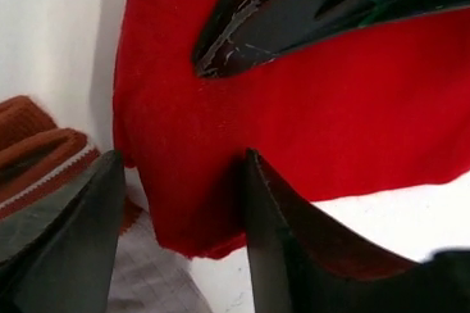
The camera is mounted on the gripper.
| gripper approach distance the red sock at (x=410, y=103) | 1.5 inches |
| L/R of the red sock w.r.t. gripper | Right |
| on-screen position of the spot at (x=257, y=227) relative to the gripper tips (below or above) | Below |
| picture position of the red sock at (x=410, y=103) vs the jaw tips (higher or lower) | Higher |
